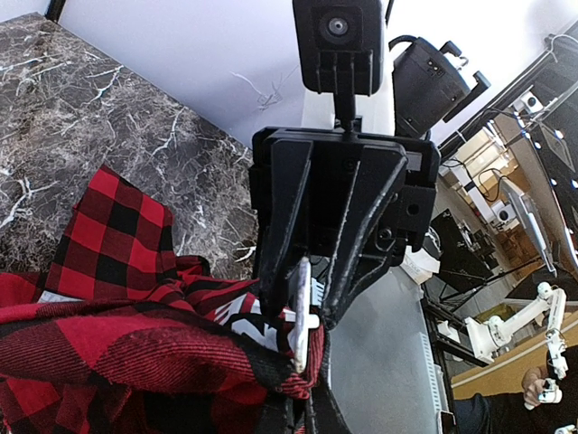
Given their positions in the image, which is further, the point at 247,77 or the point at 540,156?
the point at 540,156

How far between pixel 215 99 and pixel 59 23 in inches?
19.09

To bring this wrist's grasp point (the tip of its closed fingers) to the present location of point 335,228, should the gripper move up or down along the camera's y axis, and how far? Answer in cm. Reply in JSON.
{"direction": "up", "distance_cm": 4.7}

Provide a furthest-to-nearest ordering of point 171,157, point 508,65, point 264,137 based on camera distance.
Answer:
point 508,65 > point 171,157 > point 264,137

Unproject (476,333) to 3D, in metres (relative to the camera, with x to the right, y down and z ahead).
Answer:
(0.641, 0.391, 0.846)

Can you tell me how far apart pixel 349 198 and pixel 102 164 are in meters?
0.402

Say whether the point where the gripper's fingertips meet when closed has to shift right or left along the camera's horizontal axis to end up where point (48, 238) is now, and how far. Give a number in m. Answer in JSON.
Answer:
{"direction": "left", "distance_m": 0.270}

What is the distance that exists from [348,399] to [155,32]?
0.811 metres

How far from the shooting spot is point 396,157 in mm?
129

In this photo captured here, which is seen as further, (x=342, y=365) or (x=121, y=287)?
(x=342, y=365)

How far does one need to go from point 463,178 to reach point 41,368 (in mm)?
838

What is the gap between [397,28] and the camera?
0.544 m

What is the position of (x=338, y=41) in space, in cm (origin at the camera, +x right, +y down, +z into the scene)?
(2.3, -7.3, 11.5)

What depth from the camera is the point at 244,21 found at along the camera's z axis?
55.4 cm

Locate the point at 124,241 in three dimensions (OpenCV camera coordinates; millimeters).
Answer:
(-192, 31, 338)

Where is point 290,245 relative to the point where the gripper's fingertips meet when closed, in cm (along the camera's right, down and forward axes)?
(0.0, -4.3, 1.9)

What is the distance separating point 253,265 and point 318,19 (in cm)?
41.2

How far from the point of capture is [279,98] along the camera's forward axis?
66.0 cm

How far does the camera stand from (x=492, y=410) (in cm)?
69.8

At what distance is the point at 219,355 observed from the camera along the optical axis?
8.3 centimetres

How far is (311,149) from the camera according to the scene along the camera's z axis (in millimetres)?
140

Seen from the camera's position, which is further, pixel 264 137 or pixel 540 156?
pixel 540 156

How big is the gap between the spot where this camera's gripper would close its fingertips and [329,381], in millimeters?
396

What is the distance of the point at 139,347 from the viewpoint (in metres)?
0.084

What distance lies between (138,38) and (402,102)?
646 millimetres

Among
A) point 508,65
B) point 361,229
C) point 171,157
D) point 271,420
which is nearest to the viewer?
point 271,420

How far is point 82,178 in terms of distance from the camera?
13.99 inches
